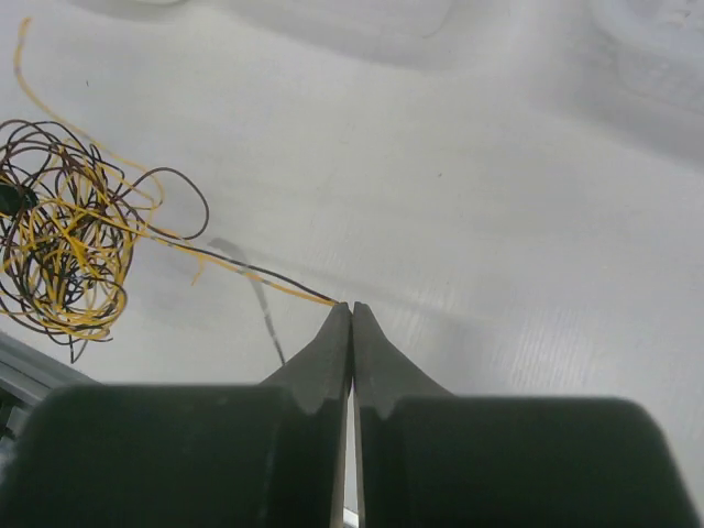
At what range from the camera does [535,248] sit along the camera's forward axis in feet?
1.013

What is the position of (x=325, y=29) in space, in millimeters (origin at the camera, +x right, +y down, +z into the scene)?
(-25, -215, 381)

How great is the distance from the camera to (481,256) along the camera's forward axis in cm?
31.8

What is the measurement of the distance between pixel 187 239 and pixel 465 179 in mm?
248

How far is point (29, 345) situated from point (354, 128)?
383 mm

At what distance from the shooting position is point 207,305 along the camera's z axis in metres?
0.374

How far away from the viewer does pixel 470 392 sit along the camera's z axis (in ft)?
1.003

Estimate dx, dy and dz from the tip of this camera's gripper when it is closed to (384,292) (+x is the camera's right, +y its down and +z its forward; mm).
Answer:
(25, 0, 184)

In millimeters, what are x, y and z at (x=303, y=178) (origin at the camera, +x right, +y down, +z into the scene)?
(-43, -78, 367)

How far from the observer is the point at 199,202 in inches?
15.41

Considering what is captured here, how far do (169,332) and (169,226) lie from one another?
0.098 meters

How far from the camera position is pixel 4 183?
271mm

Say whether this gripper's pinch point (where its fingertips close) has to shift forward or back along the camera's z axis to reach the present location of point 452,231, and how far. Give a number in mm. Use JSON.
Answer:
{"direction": "forward", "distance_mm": 177}

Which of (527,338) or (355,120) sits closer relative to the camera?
(527,338)

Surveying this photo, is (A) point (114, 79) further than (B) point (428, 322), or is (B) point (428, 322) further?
(A) point (114, 79)

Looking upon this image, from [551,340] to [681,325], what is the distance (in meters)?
0.080

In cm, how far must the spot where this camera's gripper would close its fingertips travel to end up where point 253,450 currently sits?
11.7

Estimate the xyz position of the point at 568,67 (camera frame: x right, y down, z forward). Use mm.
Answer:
(162, -153, 321)

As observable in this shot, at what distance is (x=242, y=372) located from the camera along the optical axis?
1.167 feet

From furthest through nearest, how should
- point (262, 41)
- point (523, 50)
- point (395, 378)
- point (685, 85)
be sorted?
1. point (262, 41)
2. point (523, 50)
3. point (685, 85)
4. point (395, 378)

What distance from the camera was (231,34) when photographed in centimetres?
41.1

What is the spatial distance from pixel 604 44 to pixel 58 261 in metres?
0.411

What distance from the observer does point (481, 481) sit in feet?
0.098

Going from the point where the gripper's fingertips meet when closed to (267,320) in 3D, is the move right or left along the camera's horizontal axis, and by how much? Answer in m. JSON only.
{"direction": "left", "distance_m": 0.070}

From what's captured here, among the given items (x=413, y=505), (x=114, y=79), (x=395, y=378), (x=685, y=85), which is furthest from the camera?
(x=114, y=79)

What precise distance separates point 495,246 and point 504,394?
106 millimetres
